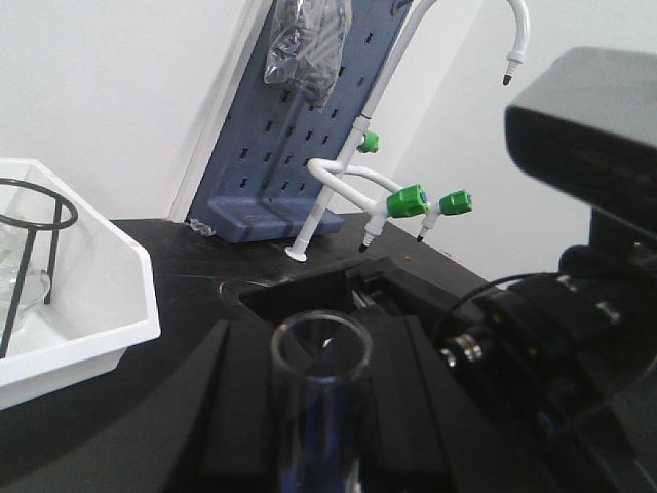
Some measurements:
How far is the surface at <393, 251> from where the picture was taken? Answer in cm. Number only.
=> 127.3
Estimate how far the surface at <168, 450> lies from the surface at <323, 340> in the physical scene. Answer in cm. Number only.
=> 4.2
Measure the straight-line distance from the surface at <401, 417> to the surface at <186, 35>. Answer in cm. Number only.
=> 67.5
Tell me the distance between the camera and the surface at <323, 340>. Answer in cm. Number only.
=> 10.5
